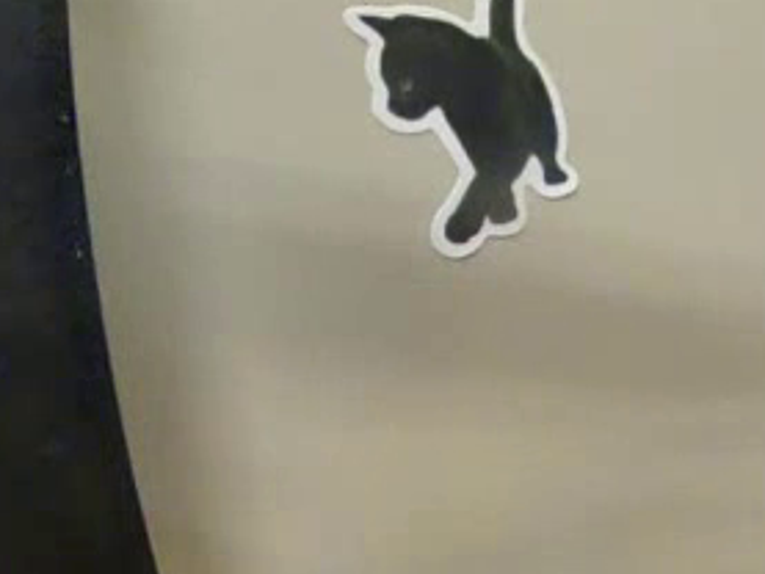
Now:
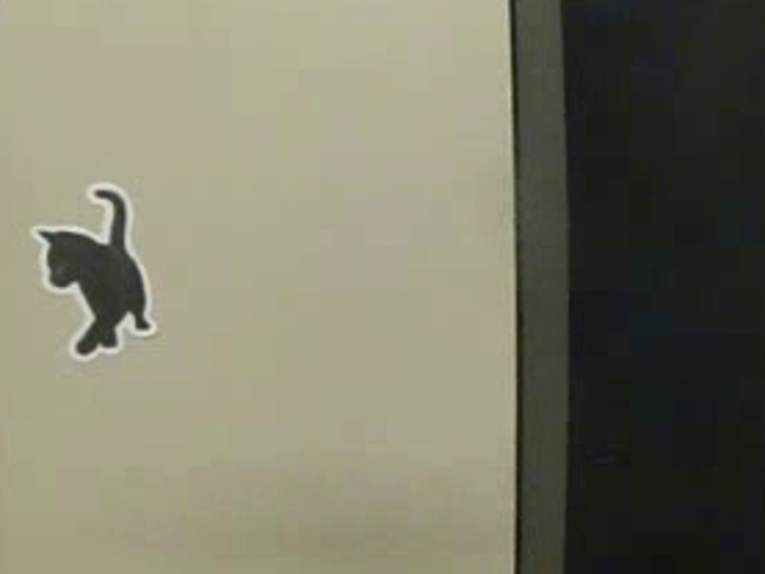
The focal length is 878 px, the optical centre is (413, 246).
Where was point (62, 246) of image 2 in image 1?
[406, 43]
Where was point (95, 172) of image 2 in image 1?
out of view
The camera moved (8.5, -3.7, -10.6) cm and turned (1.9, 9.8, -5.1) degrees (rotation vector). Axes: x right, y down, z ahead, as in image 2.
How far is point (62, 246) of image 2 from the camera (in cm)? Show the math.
Match in image 1: (406, 43)
Lens distortion: too large to triangulate
Depth by eye ≈ 26.7 cm
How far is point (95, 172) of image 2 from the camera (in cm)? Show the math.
Match in image 1: out of view, so can't triangulate
Depth by eye ≈ 26.8 cm
